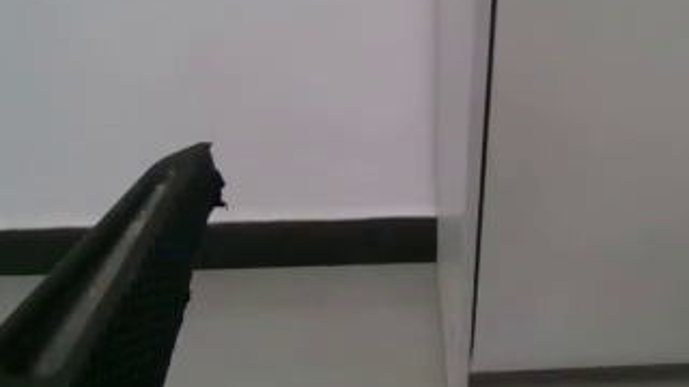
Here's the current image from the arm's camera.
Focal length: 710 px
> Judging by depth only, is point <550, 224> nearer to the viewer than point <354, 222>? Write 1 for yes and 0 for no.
1
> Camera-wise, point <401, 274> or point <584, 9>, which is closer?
Point <584, 9>.
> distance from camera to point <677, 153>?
36.8 cm.
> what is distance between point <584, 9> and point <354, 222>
39.6 cm.
